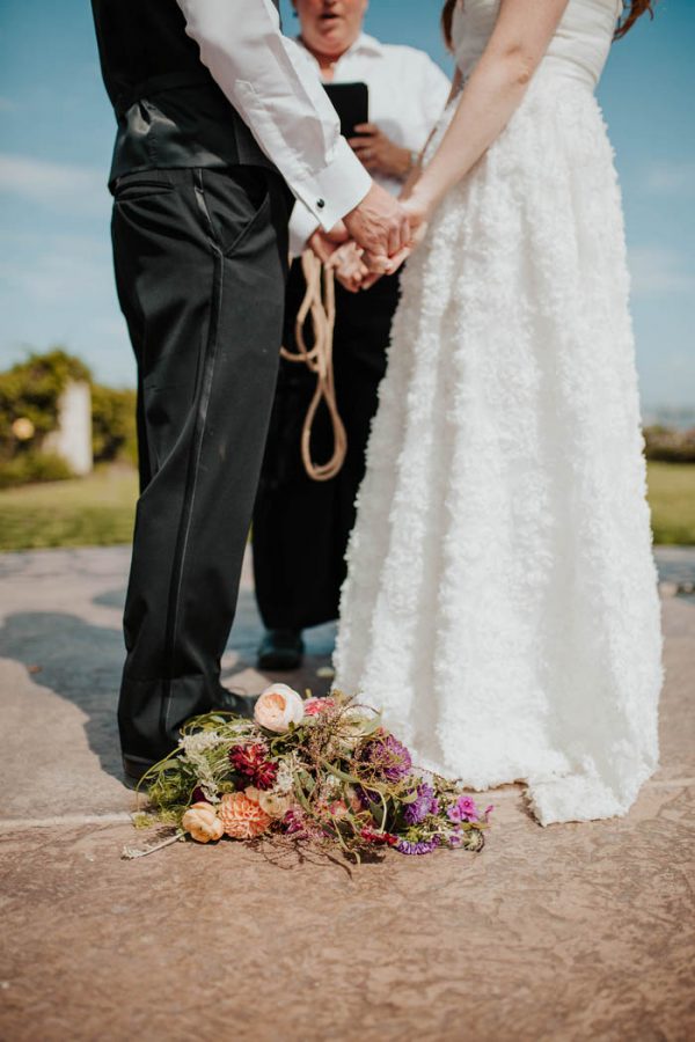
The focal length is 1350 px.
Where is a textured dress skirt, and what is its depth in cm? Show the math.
Pixel: (514, 484)
Edge pixels: (532, 808), (538, 79)
Apparent span = sqrt((538 - 532)^2 + (808 - 79)^2) = 729 px
Real span ≈ 103.8 cm
Depth = focal length * real span / apparent span = 1350 * 103.8 / 729 = 192.2 cm
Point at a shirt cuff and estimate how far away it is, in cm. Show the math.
Pixel: (334, 186)
Edge pixels: (313, 214), (357, 158)
Apparent span = sqrt((357 - 313)^2 + (214 - 158)^2) = 71 px
Real span ≈ 9.6 cm
Depth = focal length * real span / apparent span = 1350 * 9.6 / 71 = 182.5 cm
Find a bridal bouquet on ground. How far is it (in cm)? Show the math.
Pixel: (305, 782)
Edge pixels: (152, 768), (489, 809)
Apparent span = sqrt((489 - 152)^2 + (809 - 768)^2) = 339 px
Real span ≈ 42.7 cm
Depth = focal length * real span / apparent span = 1350 * 42.7 / 339 = 170.0 cm
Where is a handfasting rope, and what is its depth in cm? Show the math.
Pixel: (317, 361)
Edge pixels: (311, 250), (324, 479)
Apparent span = sqrt((324 - 311)^2 + (479 - 250)^2) = 229 px
Real span ≈ 40.4 cm
Depth = focal length * real span / apparent span = 1350 * 40.4 / 229 = 238.2 cm
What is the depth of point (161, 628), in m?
1.793
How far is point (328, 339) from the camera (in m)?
2.362
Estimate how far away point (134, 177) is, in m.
1.765
